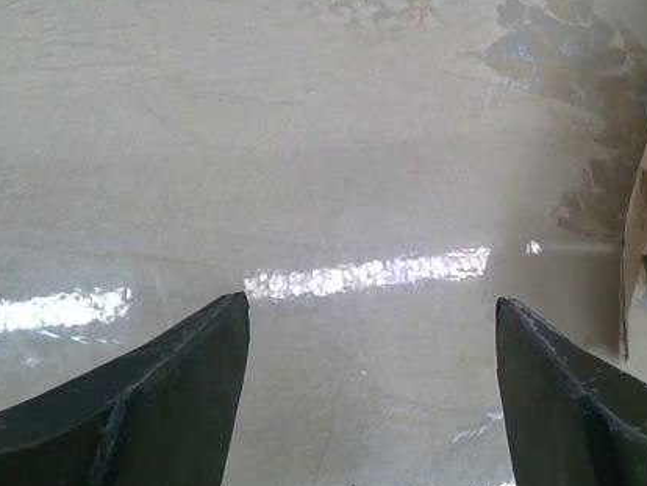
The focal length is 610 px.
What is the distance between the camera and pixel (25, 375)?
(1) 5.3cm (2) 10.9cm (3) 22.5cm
3
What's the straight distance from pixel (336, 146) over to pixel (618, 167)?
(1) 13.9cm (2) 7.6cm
1
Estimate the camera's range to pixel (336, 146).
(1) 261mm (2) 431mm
1
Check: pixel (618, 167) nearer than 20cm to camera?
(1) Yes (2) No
2
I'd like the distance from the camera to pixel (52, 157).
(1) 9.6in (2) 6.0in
1
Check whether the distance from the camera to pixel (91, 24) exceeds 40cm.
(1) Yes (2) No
2
